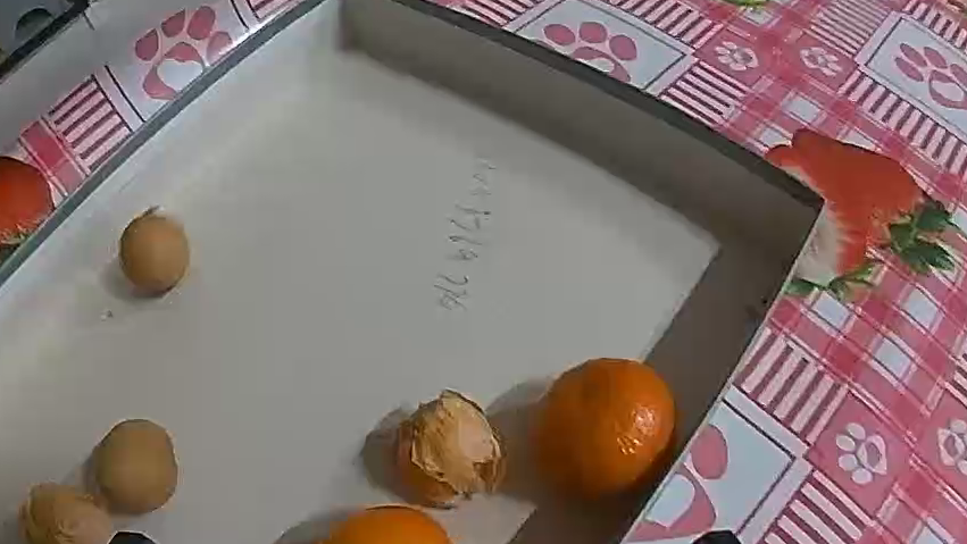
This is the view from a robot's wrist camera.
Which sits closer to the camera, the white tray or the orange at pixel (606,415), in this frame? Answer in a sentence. Between the white tray and the orange at pixel (606,415), the one more in the foreground is the orange.
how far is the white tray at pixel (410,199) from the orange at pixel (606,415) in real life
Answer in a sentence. Going straight from the orange at pixel (606,415) to the white tray at pixel (410,199) covers 11.2 centimetres.
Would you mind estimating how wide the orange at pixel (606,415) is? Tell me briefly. In reality, the orange at pixel (606,415) is 3.3 centimetres wide.
